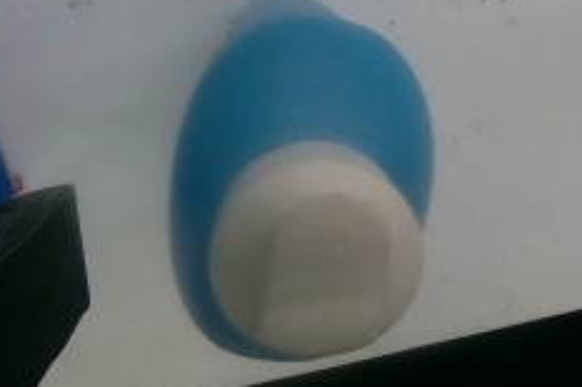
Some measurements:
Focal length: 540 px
The white cap measures 31 mm across.
From the lens, the blue bottle at pixel [300, 181] is about 75 mm away.
The distance of the white cap at pixel [315, 258] from the blue bottle at pixel [300, 181] is about 11 mm.
